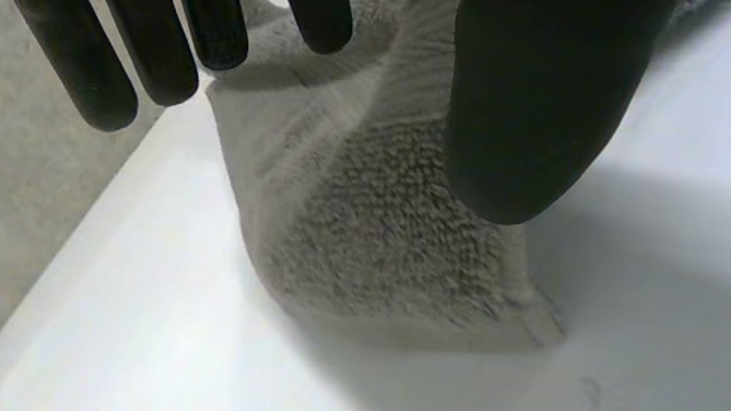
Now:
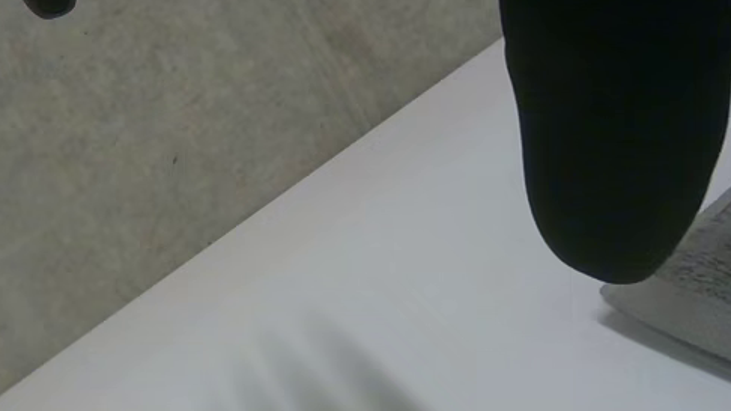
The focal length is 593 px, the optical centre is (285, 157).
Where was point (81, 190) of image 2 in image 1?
[11, 101]
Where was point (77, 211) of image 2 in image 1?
[14, 123]
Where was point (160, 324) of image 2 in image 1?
[129, 196]
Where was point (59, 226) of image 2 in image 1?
[2, 143]
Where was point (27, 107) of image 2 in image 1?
out of view
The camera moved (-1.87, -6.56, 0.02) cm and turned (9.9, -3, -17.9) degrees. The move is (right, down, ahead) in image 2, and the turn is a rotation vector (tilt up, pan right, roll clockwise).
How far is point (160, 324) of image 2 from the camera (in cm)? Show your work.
Match in image 1: (129, 196)
Lens distortion: small
Corrected for the turn = (129, 196) rotated by (-9.9, 3, 17.9) degrees = (138, 252)
Disparity in y = 252 − 324 = -72 px
Pixels from centre = 252 − 157 = 95 px
Depth = (focal length × move down − pixels from centre × move ahead) ÷ disparity = (593 × (-6.56) − 95 × 0.02) ÷ (-72) = (-3890.08 − 1.9) ÷ (-72) = -3891.98 ÷ (-72) = 54.1 cm
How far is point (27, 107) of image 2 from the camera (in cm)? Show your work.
Match in image 1: out of view, so can't triangulate
Depth ≈ 59.0 cm
